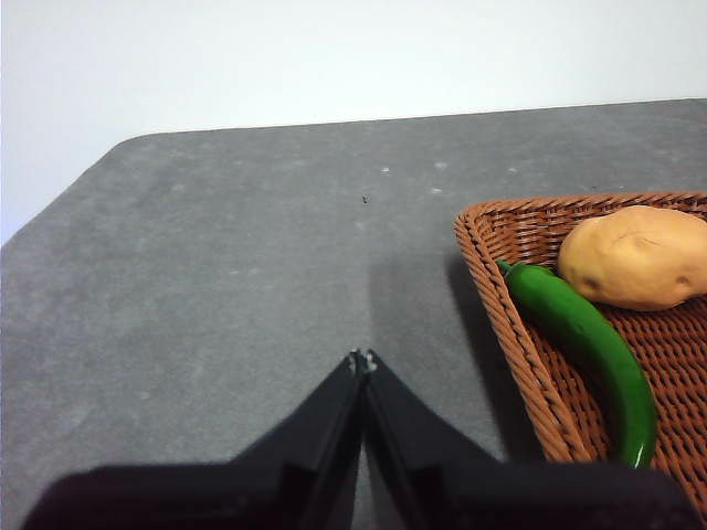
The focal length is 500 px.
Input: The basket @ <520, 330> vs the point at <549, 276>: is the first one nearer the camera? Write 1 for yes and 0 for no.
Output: 1
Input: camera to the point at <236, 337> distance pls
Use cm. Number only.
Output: 34.6
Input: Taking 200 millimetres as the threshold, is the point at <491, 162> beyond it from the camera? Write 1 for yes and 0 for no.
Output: 1
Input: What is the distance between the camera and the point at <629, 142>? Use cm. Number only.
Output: 63.3
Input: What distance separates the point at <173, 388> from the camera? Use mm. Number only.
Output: 308
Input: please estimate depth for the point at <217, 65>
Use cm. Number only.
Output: 71.3
